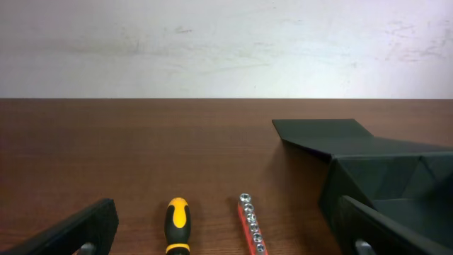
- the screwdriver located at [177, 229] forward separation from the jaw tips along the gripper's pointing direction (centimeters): 10.1
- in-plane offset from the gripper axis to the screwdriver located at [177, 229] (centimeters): 5.3 left, 13.2 down
